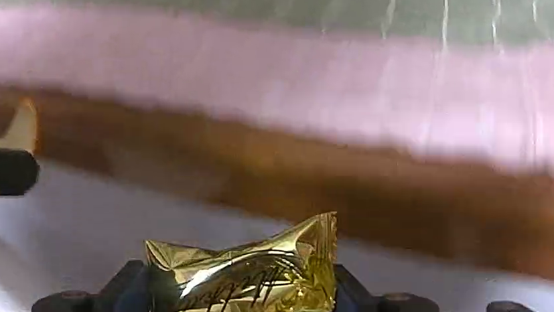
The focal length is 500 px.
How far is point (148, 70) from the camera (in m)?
0.226
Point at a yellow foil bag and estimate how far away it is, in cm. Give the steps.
Position in the image: (247, 291)
Edges: (152, 297), (333, 269)
Apparent size = √((333 - 152)² + (297 - 269)²) = 183 px
Physical size ≈ 4.6 cm
Distance from the camera = focal length × physical size / apparent size = 500 × 4.6 / 183 = 12.6 cm
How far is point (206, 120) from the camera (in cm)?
20.0
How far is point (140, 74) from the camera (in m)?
0.224
